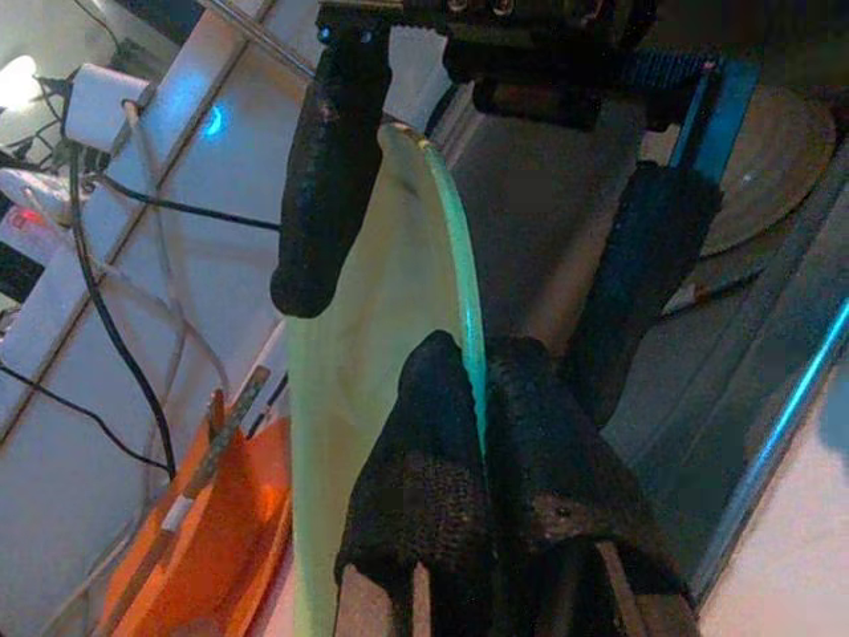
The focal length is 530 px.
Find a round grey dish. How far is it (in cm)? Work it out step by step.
Location: (764, 173)
Edges: (750, 240), (802, 98)
Span in the image = sqrt((802 - 750)**2 + (240 - 98)**2) = 151 px
Physical span ~ 11.4 cm
Depth = focal length * physical span / span in the image = 530 * 11.4 / 151 = 40.0 cm
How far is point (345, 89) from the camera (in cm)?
14.8
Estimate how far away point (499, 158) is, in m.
0.479
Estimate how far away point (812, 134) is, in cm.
37.0
